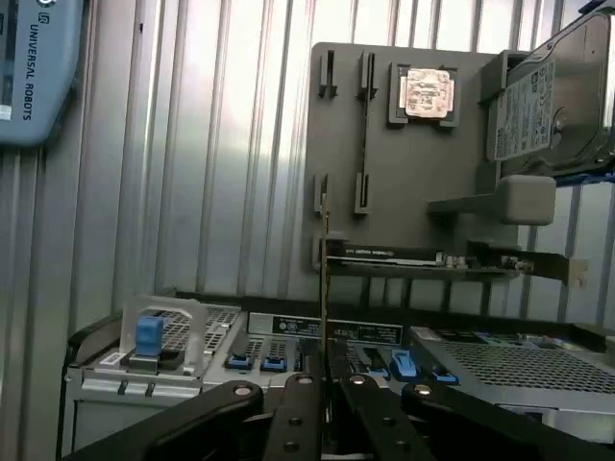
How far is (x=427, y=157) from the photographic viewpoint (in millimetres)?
352

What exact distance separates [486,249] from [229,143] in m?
0.251

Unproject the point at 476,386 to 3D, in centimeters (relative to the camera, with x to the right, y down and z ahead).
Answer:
(10.1, 9.0, 22.3)

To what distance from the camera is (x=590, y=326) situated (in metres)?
0.361

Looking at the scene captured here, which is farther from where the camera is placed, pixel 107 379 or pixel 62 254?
pixel 62 254

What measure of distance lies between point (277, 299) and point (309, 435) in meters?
0.278

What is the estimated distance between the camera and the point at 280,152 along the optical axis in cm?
35.6

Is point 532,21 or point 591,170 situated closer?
point 591,170

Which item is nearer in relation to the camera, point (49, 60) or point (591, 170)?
point (591, 170)

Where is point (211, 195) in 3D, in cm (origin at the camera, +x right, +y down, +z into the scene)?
(-8.9, -3.7, 35.5)

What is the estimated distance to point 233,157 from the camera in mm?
355

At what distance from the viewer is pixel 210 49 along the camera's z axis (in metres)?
0.353

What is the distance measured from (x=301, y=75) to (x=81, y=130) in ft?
0.697

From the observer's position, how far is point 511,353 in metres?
0.294

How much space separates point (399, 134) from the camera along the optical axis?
35.0 cm

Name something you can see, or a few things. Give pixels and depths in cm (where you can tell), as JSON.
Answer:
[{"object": "upright expansion card", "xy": [423, 257], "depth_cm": 28.5}, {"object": "ram", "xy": [324, 288]}]

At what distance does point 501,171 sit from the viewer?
31.9 centimetres

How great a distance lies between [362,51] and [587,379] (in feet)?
1.037
